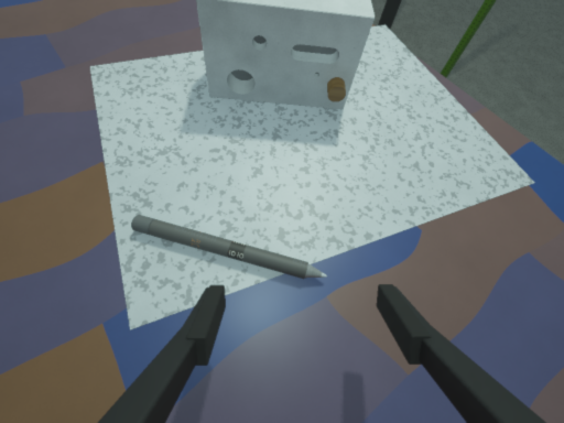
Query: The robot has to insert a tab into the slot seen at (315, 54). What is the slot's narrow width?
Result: about 0.5 inches
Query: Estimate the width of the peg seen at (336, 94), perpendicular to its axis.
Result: about 0.6 inches
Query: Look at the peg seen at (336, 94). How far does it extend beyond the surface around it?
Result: about 0.5 inches
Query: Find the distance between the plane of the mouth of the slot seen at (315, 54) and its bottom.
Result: about 0.5 inches
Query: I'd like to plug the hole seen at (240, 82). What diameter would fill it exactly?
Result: about 0.9 inches
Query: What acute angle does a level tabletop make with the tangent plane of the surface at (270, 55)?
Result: about 90°
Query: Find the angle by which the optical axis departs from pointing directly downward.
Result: about 30°
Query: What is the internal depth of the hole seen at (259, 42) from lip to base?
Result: about 0.3 inches
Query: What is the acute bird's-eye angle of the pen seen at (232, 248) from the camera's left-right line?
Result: about 15°
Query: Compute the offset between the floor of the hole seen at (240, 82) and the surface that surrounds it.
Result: about 0.7 inches
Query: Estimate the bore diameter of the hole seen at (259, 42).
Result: about 0.4 inches
